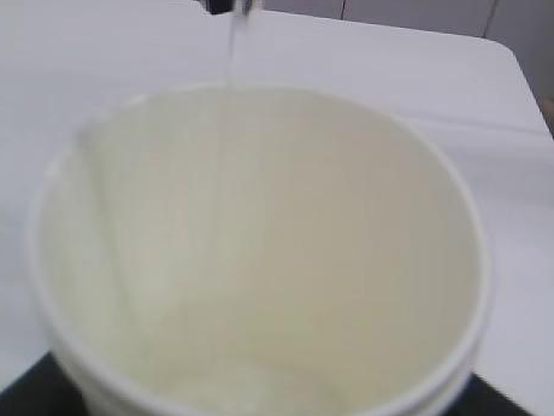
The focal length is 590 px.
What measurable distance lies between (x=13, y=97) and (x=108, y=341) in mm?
304

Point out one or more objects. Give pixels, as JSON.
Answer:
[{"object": "cup", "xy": [260, 302]}]

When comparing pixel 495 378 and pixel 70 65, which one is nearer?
pixel 495 378

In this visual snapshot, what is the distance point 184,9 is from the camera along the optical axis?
0.527m

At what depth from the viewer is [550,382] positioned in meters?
0.240

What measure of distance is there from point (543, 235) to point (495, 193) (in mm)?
38

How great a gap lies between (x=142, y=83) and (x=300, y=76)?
0.378 feet

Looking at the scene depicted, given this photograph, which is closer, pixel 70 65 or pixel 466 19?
pixel 70 65

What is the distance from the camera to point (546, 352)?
252 millimetres

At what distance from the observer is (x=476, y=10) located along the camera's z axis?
1.683 meters

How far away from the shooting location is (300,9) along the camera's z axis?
1734 millimetres

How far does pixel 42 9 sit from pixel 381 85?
0.946 ft

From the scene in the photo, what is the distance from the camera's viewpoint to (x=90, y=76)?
0.405m

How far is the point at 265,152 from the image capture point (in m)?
0.121

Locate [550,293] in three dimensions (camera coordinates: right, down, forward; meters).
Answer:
(0.124, 0.039, 0.282)

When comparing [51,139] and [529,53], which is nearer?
[51,139]

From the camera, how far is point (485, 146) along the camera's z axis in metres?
0.387

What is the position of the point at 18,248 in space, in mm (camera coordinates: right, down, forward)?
(-118, 19, 264)
